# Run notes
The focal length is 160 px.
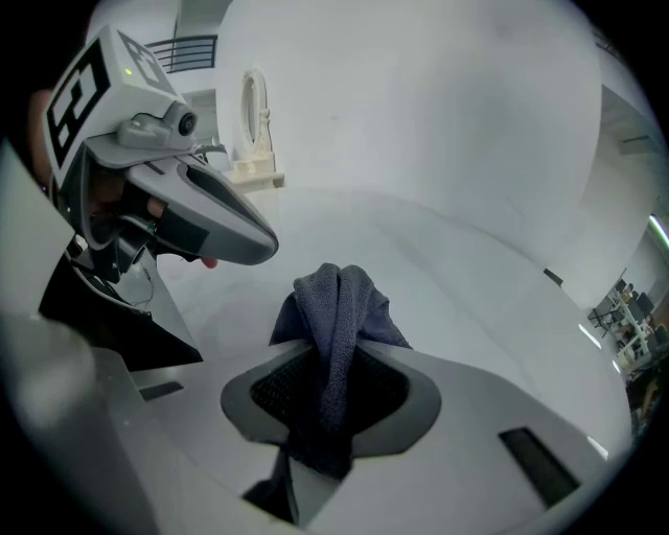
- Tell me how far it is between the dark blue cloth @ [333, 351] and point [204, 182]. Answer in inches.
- Approximately 6.1 in.
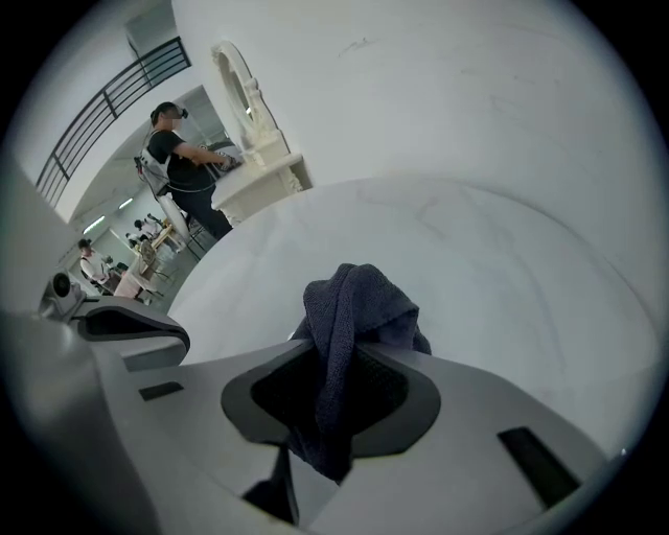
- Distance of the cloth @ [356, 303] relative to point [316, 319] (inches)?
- Close to 1.1 in.
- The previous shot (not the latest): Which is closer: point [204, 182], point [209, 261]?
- Point [204, 182] is closer.
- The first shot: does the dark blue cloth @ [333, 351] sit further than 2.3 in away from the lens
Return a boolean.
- True
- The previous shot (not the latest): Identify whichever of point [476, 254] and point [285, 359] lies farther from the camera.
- Point [476, 254], by depth.
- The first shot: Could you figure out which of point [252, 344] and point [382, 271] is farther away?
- It would be point [382, 271].
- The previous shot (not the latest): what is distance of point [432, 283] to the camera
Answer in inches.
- Maybe 7.0 in.
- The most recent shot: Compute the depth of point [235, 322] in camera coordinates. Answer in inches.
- It's 6.5 in away.
